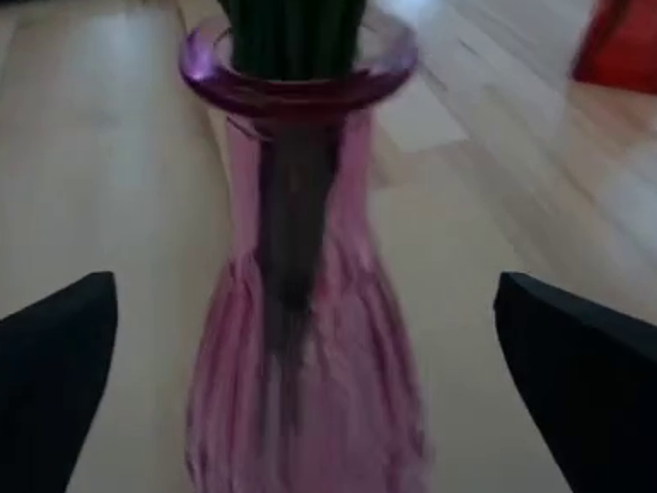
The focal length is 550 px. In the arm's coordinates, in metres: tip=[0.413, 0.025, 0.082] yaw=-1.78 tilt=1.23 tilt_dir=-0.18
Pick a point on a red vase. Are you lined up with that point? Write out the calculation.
Red vase: at (642, 17)
Going straight down, the gripper lands at: (319, 488)
Offset right in the picture ~ 0.199 m
Offset up in the picture ~ 0.229 m
Picture right, in the arm's axes = (cos(yaw), sin(yaw)) = (cos(-1.78), sin(-1.78)) = (-0.208, -0.978)
Picture up, in the arm's axes = (-sin(yaw), cos(yaw)) = (0.978, -0.208)
Move = offset right * picture right + offset up * picture up = 0.199 * (-0.208, -0.978) + 0.229 * (0.978, -0.208) = (0.183, -0.242) m
Target = tip + move = (0.413, 0.025) + (0.183, -0.242) = (0.596, -0.217) m
Distance to move = sqrt(0.183**2 + (-0.242)**2) = 0.303 m
Lined up (within 0.02 m)? 0.303 >= 0.02, so no
